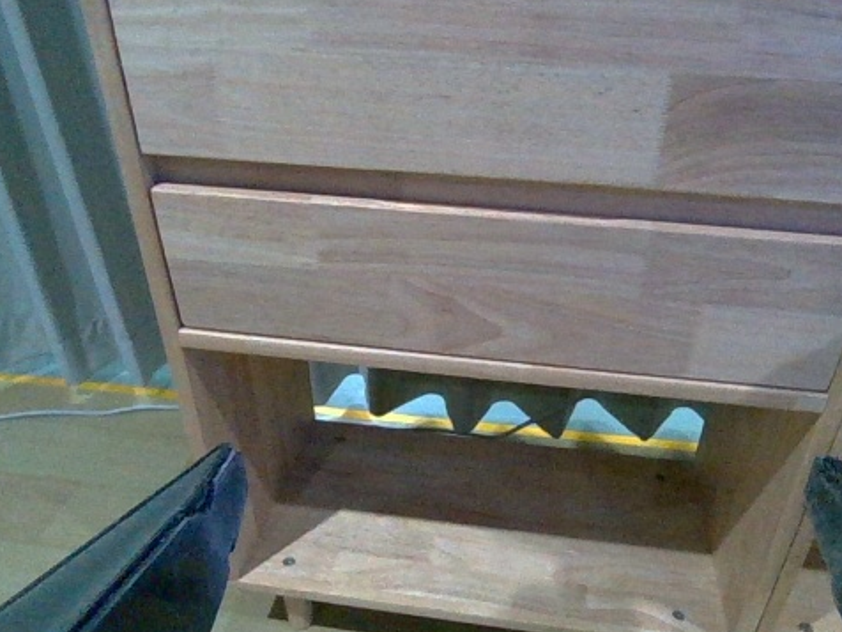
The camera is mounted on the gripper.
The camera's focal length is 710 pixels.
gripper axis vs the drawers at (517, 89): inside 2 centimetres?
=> No
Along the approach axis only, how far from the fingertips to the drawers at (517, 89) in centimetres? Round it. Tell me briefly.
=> That'd be 40 centimetres.
